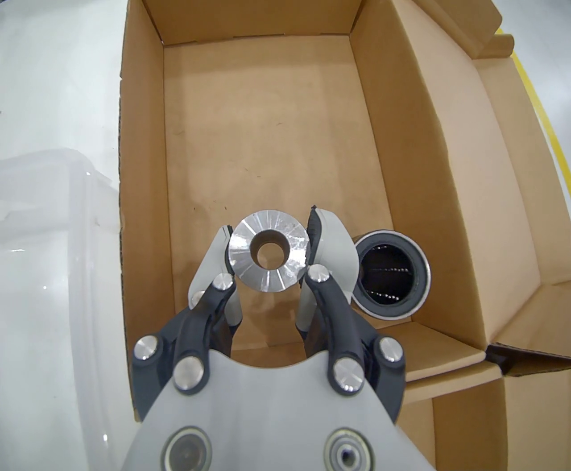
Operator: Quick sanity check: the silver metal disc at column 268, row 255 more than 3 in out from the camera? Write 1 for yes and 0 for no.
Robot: 1
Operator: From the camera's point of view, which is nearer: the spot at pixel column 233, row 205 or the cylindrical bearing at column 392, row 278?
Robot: The cylindrical bearing at column 392, row 278
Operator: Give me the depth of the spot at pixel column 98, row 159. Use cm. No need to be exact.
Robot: About 20 cm
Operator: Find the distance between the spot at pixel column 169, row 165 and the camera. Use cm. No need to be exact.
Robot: About 19 cm
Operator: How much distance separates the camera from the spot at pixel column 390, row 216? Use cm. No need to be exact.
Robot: About 20 cm
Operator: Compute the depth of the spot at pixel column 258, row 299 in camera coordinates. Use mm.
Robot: About 182 mm
